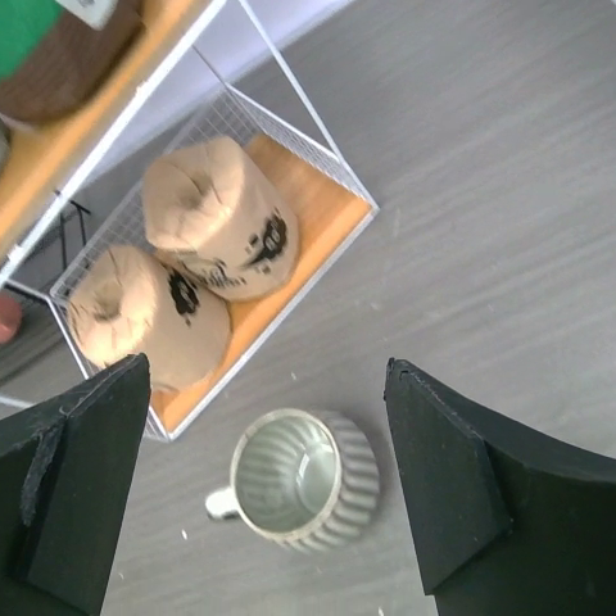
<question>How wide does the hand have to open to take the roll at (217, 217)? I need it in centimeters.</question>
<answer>10.4 cm.</answer>
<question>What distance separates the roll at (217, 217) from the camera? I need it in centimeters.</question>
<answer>37.9 cm.</answer>
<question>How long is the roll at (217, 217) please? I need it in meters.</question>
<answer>0.146 m.</answer>
